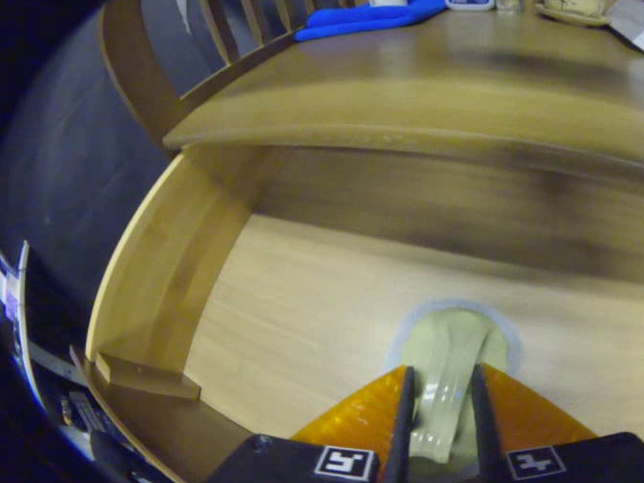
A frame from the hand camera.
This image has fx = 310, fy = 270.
camera range to the point at (375, 261)	216 millimetres
the point at (428, 45) depth from viewpoint	170 millimetres
straight-line distance the point at (326, 429) to the point at (346, 248)	160 millimetres
camera depth of the point at (346, 248)	231 millimetres
further back: the point at (408, 70) or the point at (255, 89)	the point at (255, 89)
depth to the point at (326, 429)	87 millimetres
real distance the point at (428, 45) to the point at (375, 261)	187 millimetres
